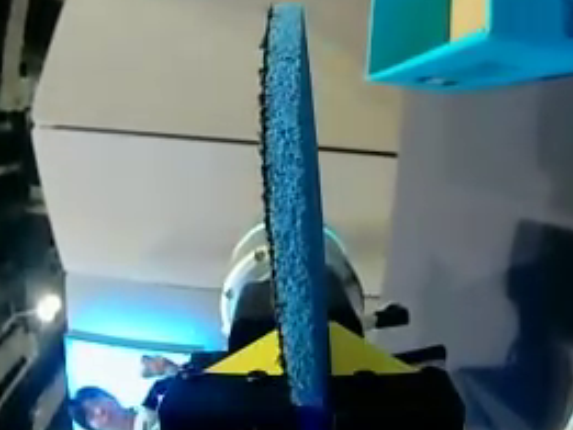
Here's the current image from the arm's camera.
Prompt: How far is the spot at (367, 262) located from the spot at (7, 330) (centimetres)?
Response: About 552.4 centimetres.

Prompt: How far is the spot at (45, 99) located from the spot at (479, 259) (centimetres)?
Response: About 159.6 centimetres.

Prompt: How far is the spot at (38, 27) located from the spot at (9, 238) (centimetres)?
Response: About 273.7 centimetres.

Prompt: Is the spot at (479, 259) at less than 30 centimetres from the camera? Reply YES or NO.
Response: NO.

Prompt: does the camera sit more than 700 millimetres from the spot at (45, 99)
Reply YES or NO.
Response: YES.

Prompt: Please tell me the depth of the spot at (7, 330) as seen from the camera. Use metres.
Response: About 5.280 metres.

